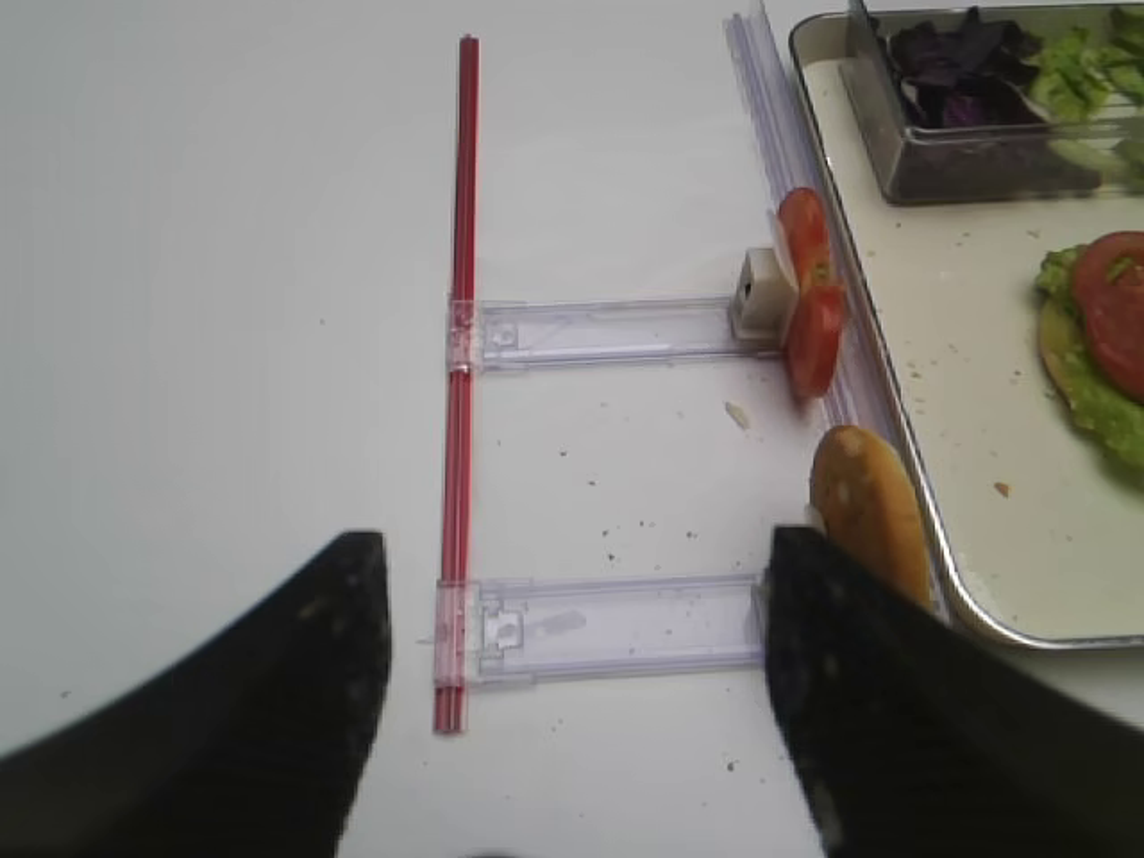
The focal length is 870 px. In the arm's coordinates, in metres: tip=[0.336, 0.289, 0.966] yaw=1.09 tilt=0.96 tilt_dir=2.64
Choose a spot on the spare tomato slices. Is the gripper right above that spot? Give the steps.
Spare tomato slices: pixel (808, 292)
Spot straight below the gripper: (556, 814)
Gap right in the image ≈ 0.102 m
Gap up in the image ≈ 0.184 m
Image right, in the arm's axes = (cos(yaw), sin(yaw)) = (cos(1.09), sin(1.09)) = (0.462, 0.887)
Image up, in the arm's axes = (-sin(yaw), cos(yaw)) = (-0.887, 0.462)
Move = gap right × image right + gap up × image up = 0.102 × (0.462, 0.887) + 0.184 × (-0.887, 0.462) = (-0.116, 0.175) m
New position = tip + move = (0.336, 0.289) + (-0.116, 0.175) = (0.220, 0.464) m
Distance to move = √((-0.116)² + 0.175²) = 0.210 m
Lined up (within 0.02 m)? 0.210 ≥ 0.02, so no
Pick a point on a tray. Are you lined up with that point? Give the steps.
Tray: pixel (1001, 617)
Spot straight below the gripper: (556, 814)
Gap right in the image ≈ 0.167 m
Gap up in the image ≈ 0.066 m
Image right, in the arm's axes = (cos(yaw), sin(yaw)) = (cos(1.09), sin(1.09)) = (0.462, 0.887)
Image up, in the arm's axes = (-sin(yaw), cos(yaw)) = (-0.887, 0.462)
Move = gap right × image right + gap up × image up = 0.167 × (0.462, 0.887) + 0.066 × (-0.887, 0.462) = (0.019, 0.179) m
New position = tip + move = (0.336, 0.289) + (0.019, 0.179) = (0.355, 0.468) m
Distance to move = √(0.019² + 0.179²) = 0.180 m
Lined up (within 0.02 m)? 0.180 ≥ 0.02, so no
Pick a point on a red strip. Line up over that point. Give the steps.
Red strip: pixel (462, 358)
Spot straight below the gripper: (556, 814)
Gap right in the image ≈ -0.044 m
Gap up in the image ≈ 0.190 m
Image right, in the arm's axes = (cos(yaw), sin(yaw)) = (cos(1.09), sin(1.09)) = (0.462, 0.887)
Image up, in the arm's axes = (-sin(yaw), cos(yaw)) = (-0.887, 0.462)
Move = gap right × image right + gap up × image up = -0.044 × (0.462, 0.887) + 0.190 × (-0.887, 0.462) = (-0.189, 0.049) m
New position = tip + move = (0.336, 0.289) + (-0.189, 0.049) = (0.147, 0.338) m
Distance to move = √((-0.189)² + 0.049²) = 0.195 m
Already lined up (within 0.02 m)? 0.195 ≥ 0.02, so no
